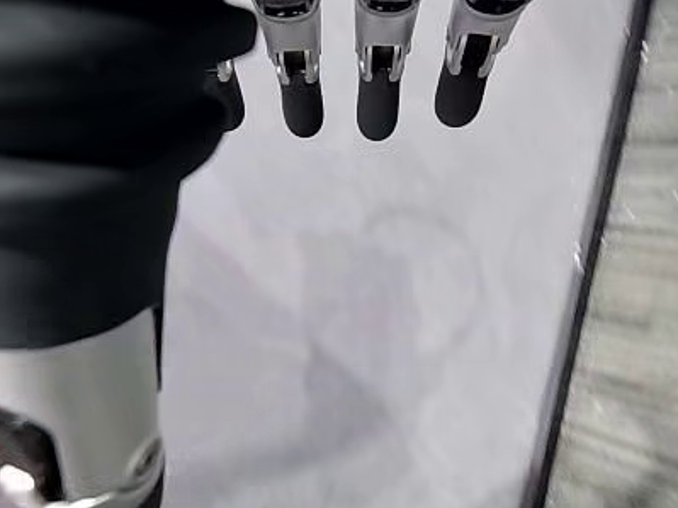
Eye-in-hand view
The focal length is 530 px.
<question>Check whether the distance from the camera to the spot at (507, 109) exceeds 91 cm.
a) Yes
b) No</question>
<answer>b</answer>
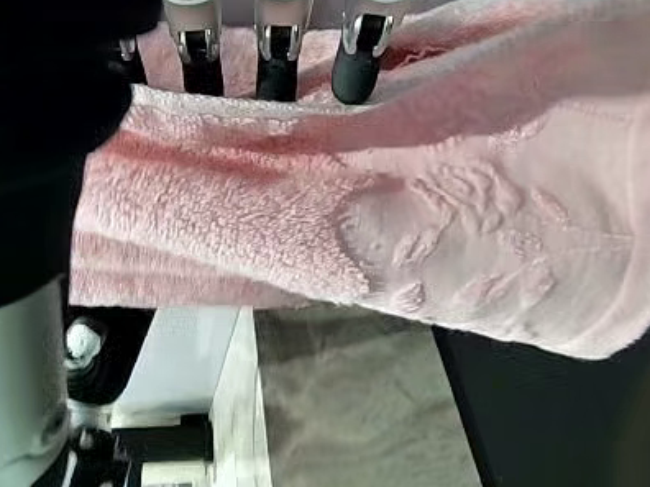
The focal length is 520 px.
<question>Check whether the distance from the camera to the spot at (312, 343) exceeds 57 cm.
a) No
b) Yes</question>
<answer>a</answer>
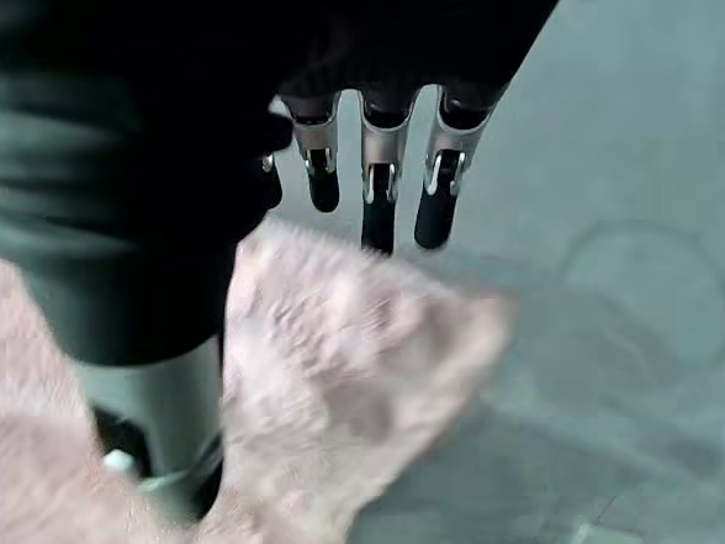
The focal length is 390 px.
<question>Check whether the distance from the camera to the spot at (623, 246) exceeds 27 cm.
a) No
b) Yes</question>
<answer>b</answer>
